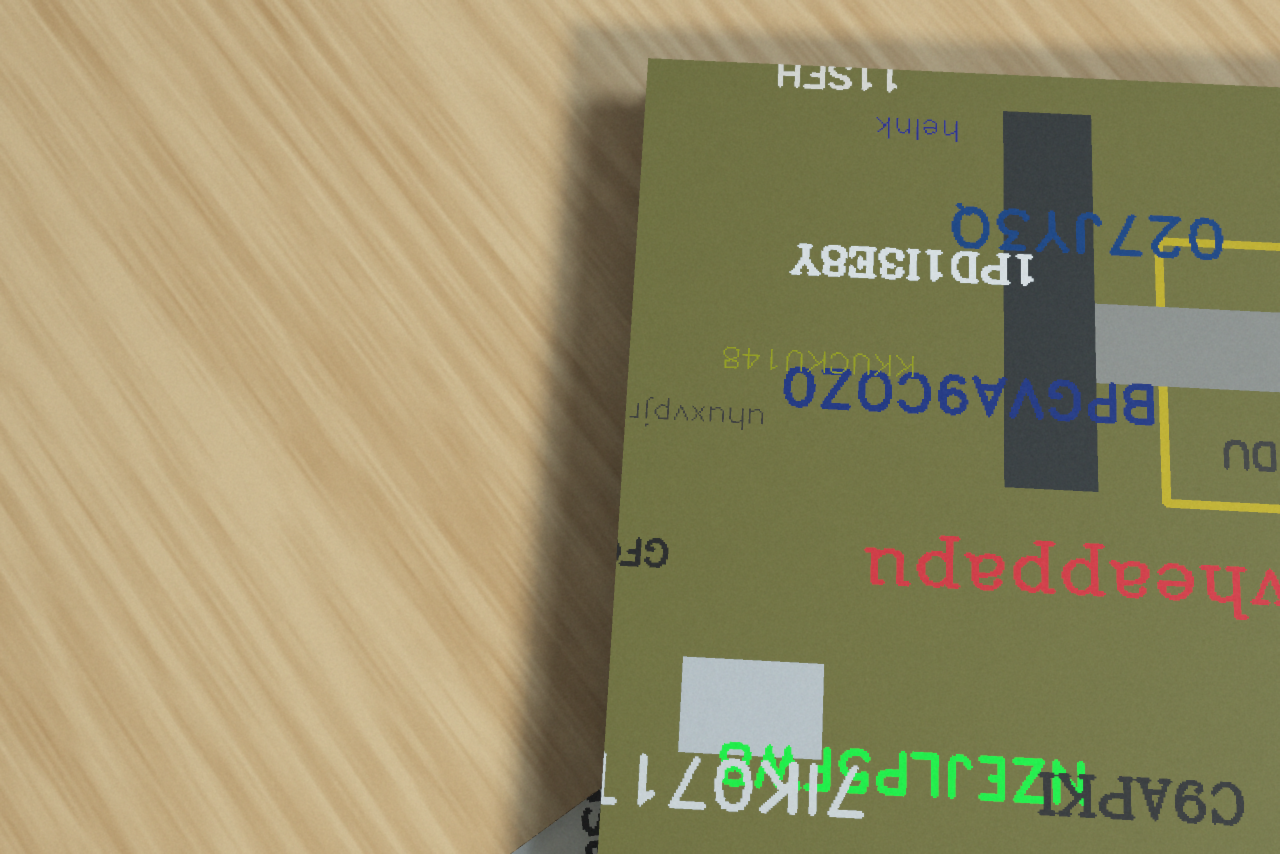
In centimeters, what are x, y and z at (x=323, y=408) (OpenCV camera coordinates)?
(-5.4, -0.3, 36.3)

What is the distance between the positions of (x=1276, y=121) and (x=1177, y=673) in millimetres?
101

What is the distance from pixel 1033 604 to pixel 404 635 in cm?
10.2

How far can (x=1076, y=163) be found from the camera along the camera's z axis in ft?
1.197

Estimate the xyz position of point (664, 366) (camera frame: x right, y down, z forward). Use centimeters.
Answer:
(0.4, -1.0, 35.2)

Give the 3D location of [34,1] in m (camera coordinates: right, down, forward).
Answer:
(-0.111, -0.078, 0.391)

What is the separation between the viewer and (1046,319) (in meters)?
0.355

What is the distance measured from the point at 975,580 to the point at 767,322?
5.5 centimetres

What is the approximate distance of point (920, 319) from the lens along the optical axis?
355 millimetres

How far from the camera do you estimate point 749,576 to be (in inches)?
13.36

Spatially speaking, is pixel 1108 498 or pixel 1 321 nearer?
pixel 1108 498

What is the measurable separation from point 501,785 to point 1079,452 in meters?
0.108

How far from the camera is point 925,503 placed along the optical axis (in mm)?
343

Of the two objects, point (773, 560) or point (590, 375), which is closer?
point (773, 560)

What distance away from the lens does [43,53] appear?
0.388 meters

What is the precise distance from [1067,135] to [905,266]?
0.038m

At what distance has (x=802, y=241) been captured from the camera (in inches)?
14.17

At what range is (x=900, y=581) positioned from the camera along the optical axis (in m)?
0.339

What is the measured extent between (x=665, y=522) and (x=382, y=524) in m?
0.049

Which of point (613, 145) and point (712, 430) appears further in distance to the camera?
point (613, 145)

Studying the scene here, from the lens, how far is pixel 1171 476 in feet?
1.131
